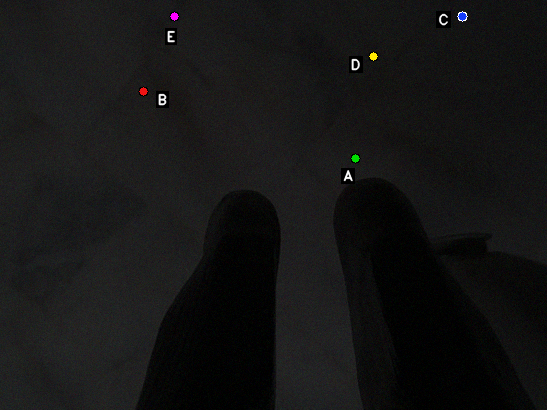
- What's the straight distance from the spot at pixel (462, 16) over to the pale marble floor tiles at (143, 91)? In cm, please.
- 47.0 cm
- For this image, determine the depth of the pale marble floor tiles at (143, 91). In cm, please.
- 66.1 cm
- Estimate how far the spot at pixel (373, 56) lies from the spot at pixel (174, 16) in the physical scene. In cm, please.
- 29.6 cm
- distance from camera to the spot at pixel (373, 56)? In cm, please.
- 61.8 cm
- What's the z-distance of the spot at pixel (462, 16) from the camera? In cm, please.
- 60.7 cm
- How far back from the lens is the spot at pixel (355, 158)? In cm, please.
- 63.5 cm
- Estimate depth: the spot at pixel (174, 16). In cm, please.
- 64.4 cm
